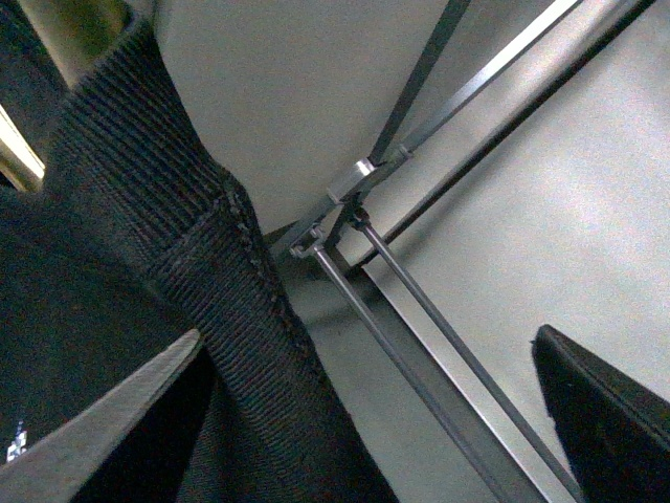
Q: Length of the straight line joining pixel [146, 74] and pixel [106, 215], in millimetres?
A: 25 mm
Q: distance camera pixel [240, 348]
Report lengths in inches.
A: 3 in
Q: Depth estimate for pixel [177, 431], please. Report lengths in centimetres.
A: 7 cm
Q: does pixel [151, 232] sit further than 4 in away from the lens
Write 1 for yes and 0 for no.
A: 0
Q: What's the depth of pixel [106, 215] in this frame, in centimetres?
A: 7 cm
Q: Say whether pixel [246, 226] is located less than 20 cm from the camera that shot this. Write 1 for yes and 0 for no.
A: 1
